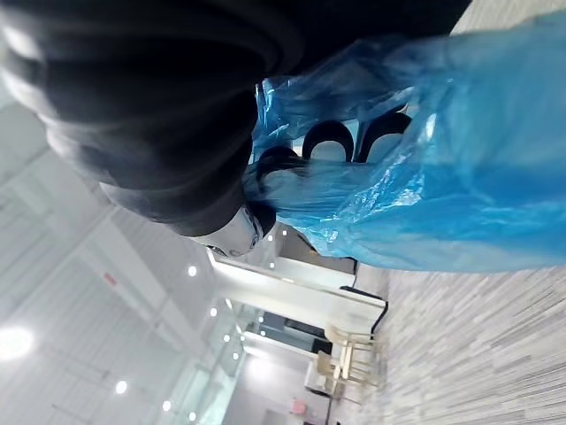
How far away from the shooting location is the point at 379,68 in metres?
0.07

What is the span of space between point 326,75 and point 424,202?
0.150ft

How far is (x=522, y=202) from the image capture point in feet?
0.23

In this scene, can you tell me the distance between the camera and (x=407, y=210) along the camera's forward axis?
0.08 m

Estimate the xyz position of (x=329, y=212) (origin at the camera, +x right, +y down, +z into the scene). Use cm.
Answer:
(1.7, -0.3, 9.0)

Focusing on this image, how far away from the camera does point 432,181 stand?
7.7 centimetres

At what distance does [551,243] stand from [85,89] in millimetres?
112

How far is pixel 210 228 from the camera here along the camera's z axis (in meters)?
0.08

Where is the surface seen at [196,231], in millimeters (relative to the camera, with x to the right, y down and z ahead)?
(-24, 3, 78)

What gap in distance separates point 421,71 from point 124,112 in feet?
0.24

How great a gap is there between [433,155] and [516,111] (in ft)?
0.07

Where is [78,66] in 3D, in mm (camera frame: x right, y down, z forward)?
(-30, -23, 39)

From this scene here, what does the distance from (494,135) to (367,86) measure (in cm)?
3.6

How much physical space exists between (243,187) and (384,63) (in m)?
0.05

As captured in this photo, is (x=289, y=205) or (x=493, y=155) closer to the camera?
(x=493, y=155)

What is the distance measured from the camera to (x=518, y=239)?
75 mm

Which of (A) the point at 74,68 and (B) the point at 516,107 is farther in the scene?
(B) the point at 516,107

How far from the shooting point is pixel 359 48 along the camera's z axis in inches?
2.67

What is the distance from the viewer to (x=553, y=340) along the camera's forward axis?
0.96m

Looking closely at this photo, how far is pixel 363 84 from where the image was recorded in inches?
2.90
